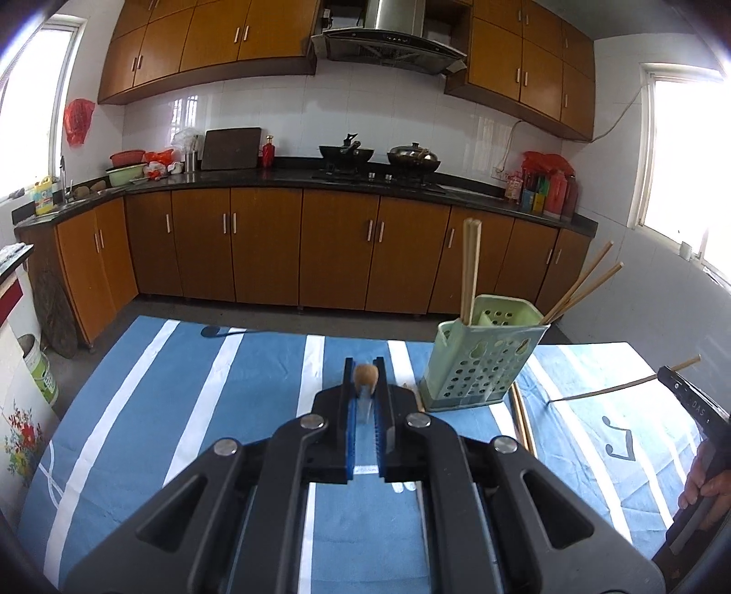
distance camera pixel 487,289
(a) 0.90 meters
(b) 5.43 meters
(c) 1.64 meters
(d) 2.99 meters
(c)
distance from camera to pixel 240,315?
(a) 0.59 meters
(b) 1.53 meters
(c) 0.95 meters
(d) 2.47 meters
(b)
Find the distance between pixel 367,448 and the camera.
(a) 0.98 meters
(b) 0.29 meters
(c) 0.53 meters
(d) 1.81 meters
(b)
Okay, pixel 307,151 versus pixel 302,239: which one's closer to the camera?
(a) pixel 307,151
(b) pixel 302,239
(b)
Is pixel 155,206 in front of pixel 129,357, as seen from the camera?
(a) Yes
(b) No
(b)
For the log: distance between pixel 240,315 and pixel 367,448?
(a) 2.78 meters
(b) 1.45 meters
(b)
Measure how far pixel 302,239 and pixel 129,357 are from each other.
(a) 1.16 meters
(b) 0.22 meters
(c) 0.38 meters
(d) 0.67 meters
(a)
